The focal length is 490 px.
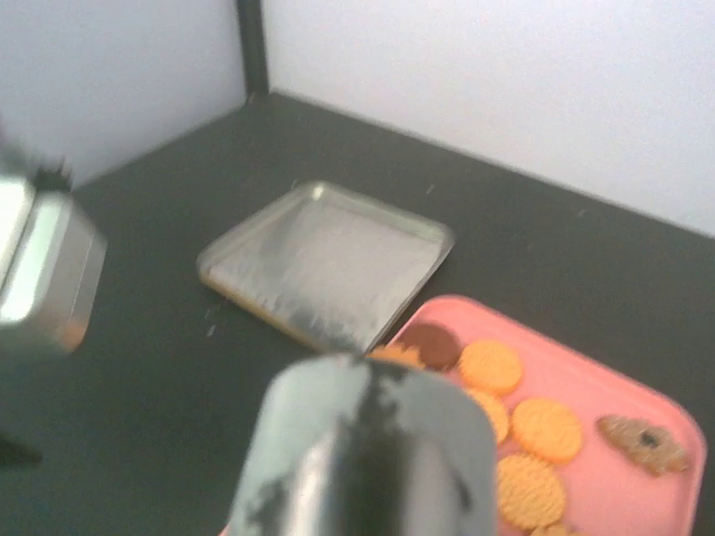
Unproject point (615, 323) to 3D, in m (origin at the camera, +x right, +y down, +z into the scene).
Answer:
(0.224, 0.048, 0.419)

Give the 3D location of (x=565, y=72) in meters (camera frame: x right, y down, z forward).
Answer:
(0.231, -0.217, 0.533)

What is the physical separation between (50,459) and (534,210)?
499 mm

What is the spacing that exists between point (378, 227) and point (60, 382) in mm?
310

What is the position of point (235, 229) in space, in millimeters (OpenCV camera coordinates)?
(-126, -40, 500)

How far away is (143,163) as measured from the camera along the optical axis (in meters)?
0.590

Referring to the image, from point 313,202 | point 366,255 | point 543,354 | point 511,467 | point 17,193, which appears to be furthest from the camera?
point 313,202

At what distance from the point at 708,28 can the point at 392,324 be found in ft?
1.320

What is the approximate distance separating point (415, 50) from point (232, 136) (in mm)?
264

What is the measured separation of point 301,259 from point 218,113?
0.427m

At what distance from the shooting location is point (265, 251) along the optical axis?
1.532ft

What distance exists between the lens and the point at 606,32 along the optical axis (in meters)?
0.491

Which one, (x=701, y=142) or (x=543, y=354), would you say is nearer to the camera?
(x=543, y=354)

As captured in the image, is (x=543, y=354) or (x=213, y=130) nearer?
(x=543, y=354)

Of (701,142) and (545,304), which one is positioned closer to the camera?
(545,304)

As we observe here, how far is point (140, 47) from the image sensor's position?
616mm

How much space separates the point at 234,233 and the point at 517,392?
293 mm

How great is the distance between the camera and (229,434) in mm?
331

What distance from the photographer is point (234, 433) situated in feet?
1.089

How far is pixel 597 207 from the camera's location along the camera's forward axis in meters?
0.553

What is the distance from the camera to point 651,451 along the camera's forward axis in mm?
319

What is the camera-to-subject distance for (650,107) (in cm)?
50.5

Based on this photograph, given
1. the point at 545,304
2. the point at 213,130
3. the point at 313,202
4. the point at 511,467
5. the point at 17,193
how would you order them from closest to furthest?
the point at 17,193
the point at 511,467
the point at 545,304
the point at 313,202
the point at 213,130
